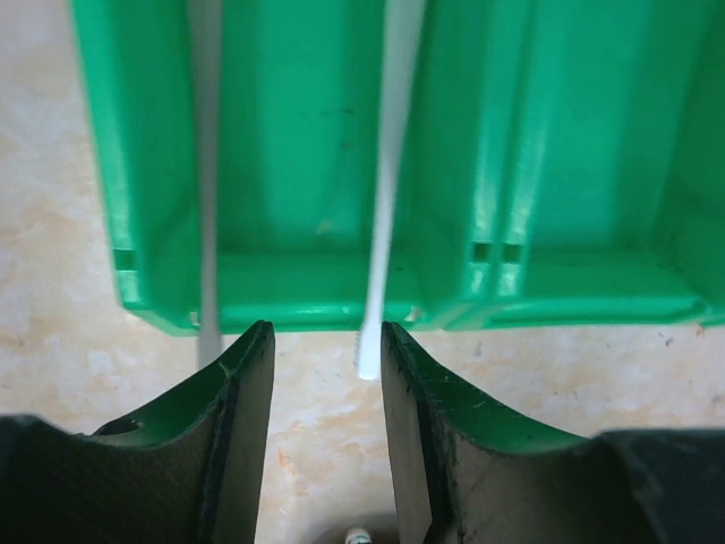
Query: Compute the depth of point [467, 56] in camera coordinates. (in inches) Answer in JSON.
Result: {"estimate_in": 5.9}
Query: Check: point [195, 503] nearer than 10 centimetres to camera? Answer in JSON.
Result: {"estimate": true}
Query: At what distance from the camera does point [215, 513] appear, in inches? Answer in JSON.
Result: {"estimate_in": 2.8}
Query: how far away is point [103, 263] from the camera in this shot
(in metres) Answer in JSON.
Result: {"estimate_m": 0.226}
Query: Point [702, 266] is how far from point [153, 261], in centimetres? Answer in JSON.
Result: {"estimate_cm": 22.2}
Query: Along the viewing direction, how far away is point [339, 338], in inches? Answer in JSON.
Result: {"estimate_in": 10.1}
